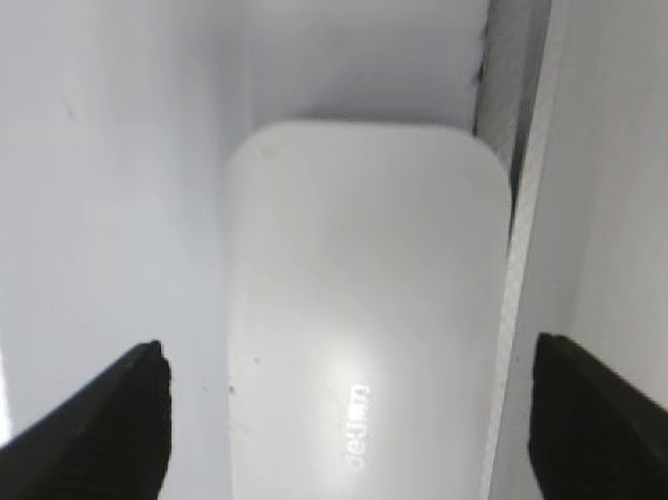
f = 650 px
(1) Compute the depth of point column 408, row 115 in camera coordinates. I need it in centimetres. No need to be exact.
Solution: 16 cm.
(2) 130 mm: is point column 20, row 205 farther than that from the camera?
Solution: Yes.
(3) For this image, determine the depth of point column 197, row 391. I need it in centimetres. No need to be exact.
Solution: 19 cm.
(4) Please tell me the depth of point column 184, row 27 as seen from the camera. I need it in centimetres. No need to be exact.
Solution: 15 cm.
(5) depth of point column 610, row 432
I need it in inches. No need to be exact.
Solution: 3 in.
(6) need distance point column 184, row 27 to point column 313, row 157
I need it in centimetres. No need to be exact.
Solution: 4 cm.
